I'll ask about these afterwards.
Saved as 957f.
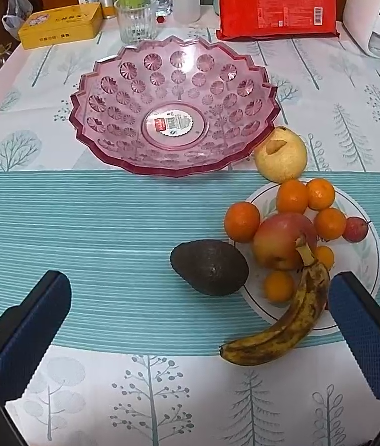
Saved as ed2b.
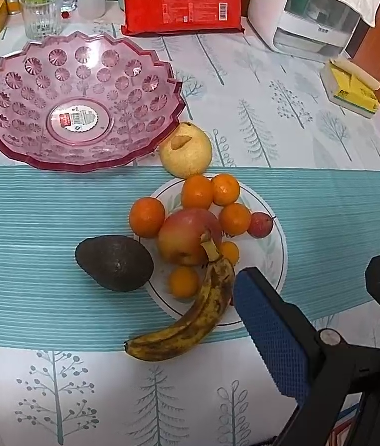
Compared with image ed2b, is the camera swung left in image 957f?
yes

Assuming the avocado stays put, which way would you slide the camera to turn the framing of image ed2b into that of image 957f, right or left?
left

